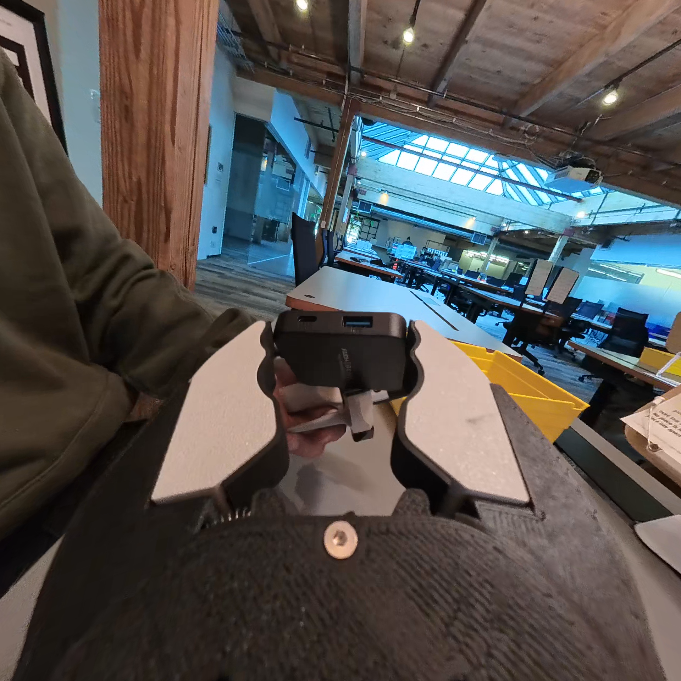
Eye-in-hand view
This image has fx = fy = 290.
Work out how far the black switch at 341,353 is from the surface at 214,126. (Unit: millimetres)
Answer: around 5680 mm
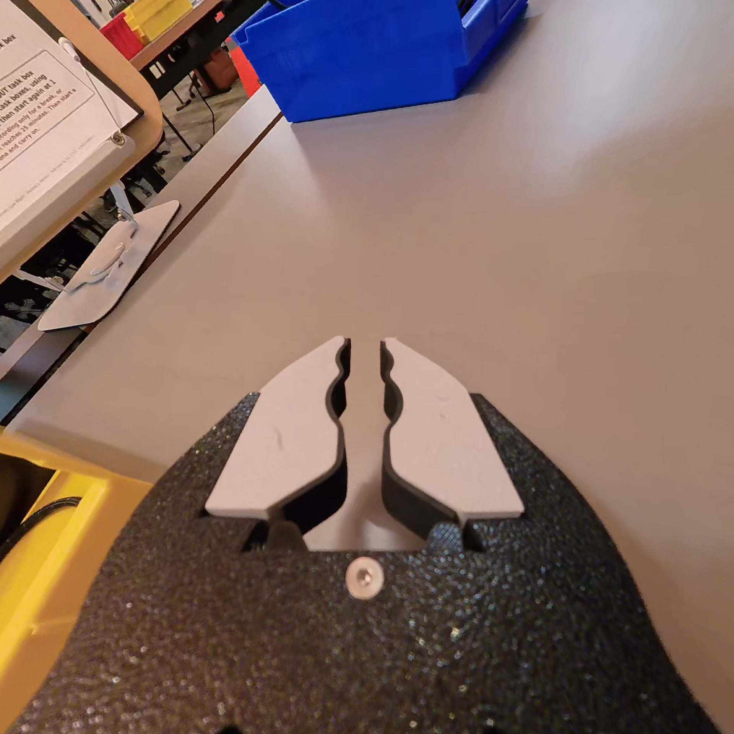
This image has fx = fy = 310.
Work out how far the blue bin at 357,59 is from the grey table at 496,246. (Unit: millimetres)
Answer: around 289 mm
